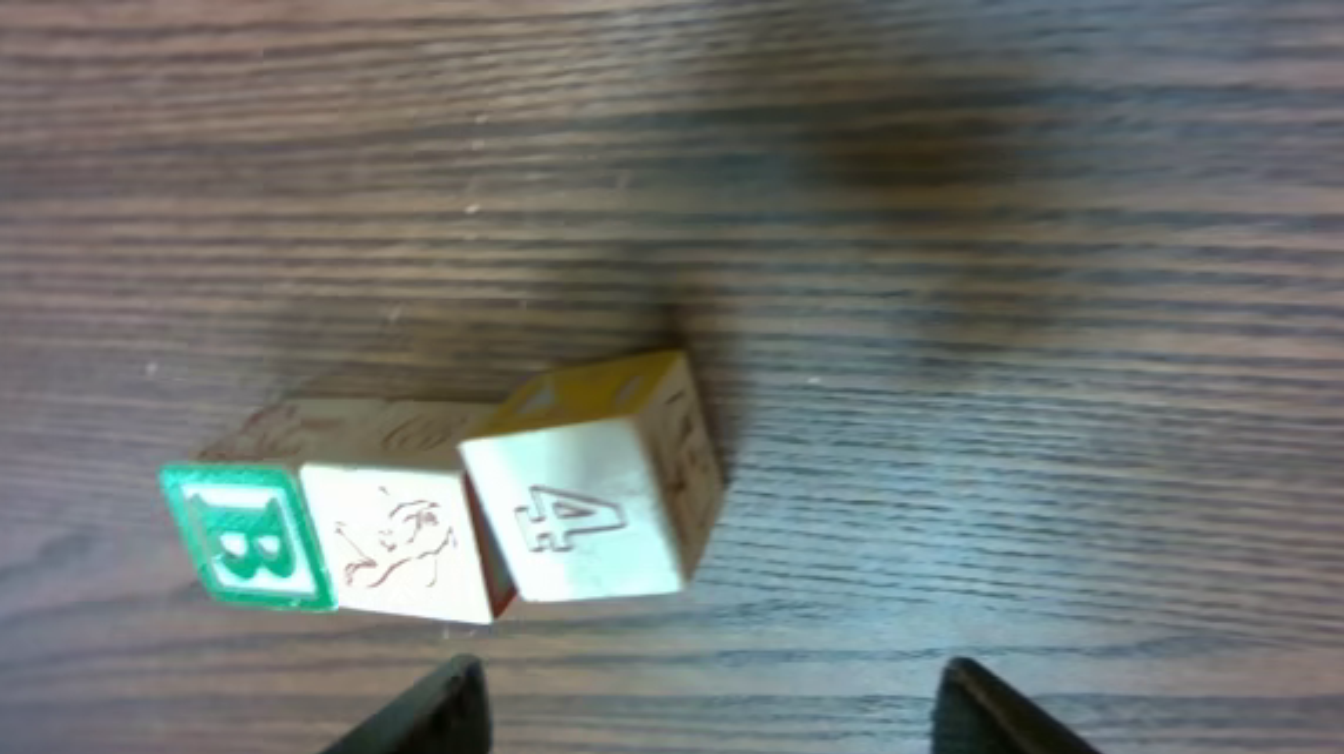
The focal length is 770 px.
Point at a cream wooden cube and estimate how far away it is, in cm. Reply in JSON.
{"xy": [590, 454], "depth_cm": 11.2}
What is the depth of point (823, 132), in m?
0.114
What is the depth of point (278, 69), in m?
0.130
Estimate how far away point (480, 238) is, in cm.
13.4
